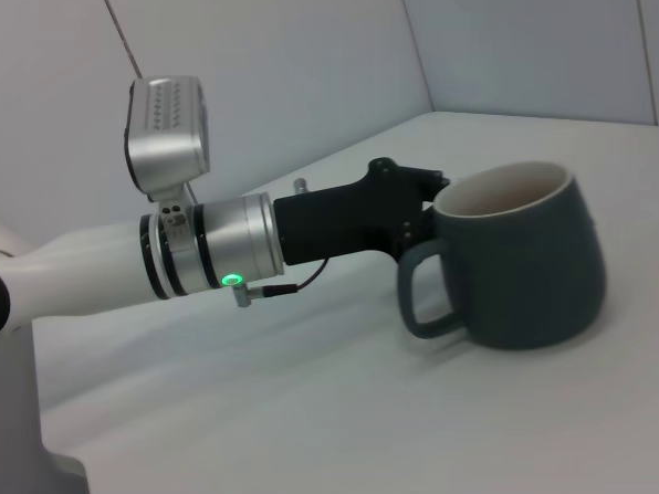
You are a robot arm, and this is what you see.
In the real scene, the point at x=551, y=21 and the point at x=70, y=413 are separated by 23.0 inches, point to point.
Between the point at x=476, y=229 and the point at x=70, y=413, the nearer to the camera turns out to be the point at x=476, y=229.
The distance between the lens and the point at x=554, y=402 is 13.5 inches.
